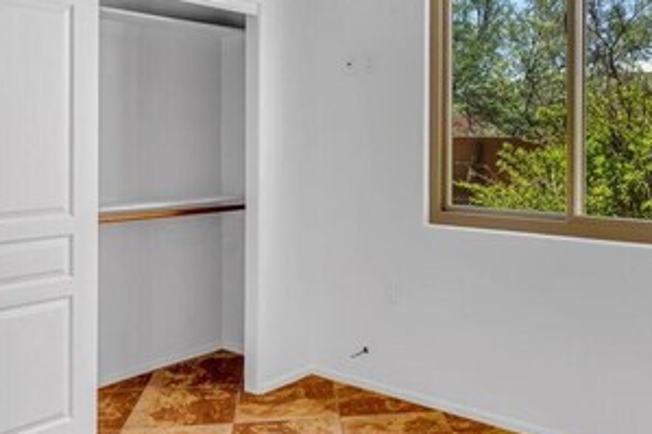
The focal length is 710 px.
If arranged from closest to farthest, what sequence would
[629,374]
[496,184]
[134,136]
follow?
[629,374], [496,184], [134,136]

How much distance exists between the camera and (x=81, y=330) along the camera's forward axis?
2951mm

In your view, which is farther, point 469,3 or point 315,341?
point 315,341

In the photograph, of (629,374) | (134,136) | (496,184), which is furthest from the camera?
(134,136)

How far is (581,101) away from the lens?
9.59 feet

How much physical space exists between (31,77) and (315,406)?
1.92 m

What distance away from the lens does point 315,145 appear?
149 inches

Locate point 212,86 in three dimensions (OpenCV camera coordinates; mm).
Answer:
(-647, -771, 4195)

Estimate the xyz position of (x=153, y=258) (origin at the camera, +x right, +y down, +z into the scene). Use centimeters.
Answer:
(-94, 22, 405)

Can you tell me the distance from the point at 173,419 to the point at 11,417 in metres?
0.78

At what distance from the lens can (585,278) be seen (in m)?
2.84

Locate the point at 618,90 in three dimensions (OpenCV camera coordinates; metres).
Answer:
(1.21, -0.52, 2.81)

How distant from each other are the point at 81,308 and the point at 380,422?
54.5 inches

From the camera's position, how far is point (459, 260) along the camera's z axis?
10.7ft

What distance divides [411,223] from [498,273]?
52 cm

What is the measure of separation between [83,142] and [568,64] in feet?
6.64

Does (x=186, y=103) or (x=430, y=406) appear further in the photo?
(x=186, y=103)

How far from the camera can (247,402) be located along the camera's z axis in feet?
11.6

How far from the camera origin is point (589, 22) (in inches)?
113

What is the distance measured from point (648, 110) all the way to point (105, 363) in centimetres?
293

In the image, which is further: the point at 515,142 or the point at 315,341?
the point at 315,341

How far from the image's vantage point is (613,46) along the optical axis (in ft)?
9.24

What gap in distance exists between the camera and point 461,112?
338 cm
